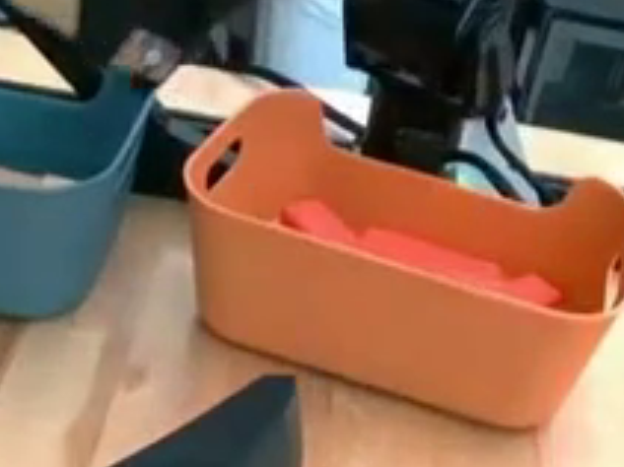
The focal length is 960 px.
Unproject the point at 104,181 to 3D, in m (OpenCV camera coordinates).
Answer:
(-0.087, -0.022, 0.417)

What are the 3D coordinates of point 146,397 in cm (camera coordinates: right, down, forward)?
(-7.0, 7.1, 41.7)

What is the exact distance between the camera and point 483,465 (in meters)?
0.411

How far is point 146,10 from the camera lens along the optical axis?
363 mm

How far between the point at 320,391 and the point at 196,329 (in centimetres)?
6.9

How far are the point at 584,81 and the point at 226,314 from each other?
6.590 feet

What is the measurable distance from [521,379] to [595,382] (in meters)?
0.087

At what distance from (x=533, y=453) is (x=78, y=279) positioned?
0.220m

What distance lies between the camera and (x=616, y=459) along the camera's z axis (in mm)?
426

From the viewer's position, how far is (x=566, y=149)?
690 mm

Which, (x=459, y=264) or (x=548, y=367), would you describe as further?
(x=459, y=264)

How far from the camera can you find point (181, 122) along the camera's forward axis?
23.43 inches

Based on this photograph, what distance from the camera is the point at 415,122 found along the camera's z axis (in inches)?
20.88

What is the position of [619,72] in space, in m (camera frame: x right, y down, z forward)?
(0.742, -0.386, 2.249)

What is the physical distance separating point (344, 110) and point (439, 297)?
23.5 cm

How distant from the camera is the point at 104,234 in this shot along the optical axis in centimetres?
45.0

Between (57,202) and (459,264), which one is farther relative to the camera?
(459,264)

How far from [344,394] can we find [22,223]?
0.518ft

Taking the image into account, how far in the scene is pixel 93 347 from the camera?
44.0 centimetres

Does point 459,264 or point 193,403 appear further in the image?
point 459,264

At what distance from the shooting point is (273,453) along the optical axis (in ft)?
0.302
